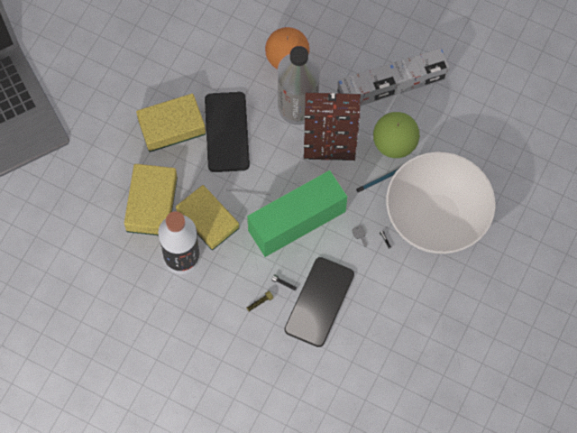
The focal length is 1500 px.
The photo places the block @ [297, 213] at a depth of 2.44 metres.
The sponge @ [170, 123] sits 2.54 metres from the camera.
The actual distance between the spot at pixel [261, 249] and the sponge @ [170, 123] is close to 0.27 metres.
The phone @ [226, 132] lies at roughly 2.56 metres from the camera.
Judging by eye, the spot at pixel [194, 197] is 2.50 metres from the camera.
